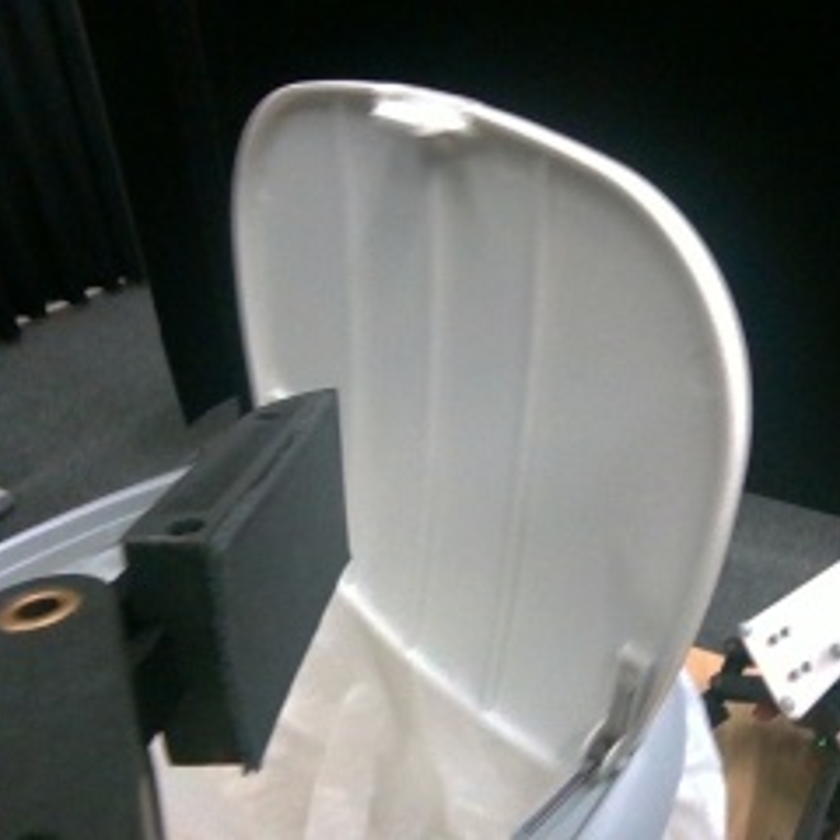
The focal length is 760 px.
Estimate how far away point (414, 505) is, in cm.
20.9
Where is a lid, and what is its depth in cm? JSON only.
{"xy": [484, 285], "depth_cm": 16.1}
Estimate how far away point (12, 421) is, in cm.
163.9
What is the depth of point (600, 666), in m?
0.175
